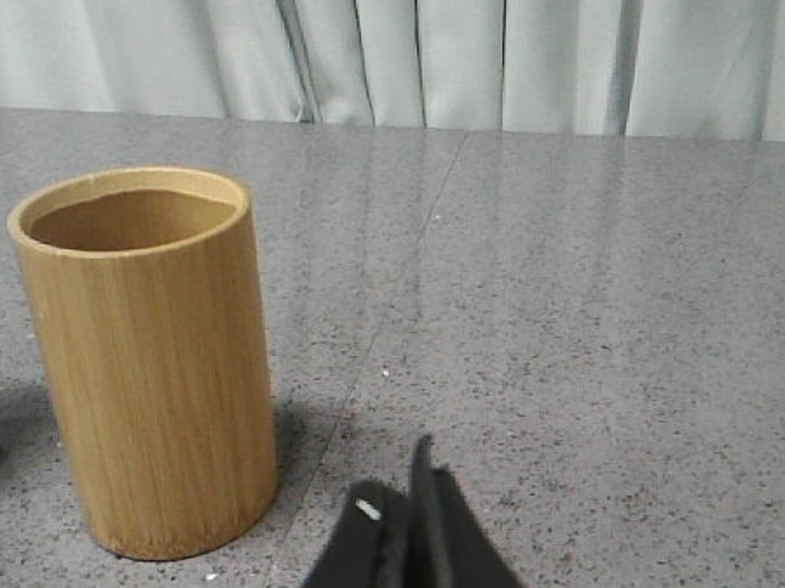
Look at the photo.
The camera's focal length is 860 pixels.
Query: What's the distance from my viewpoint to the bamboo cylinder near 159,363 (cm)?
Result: 28.9 centimetres
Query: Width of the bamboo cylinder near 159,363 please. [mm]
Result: 78 millimetres
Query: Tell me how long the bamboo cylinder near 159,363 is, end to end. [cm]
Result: 15.1 centimetres
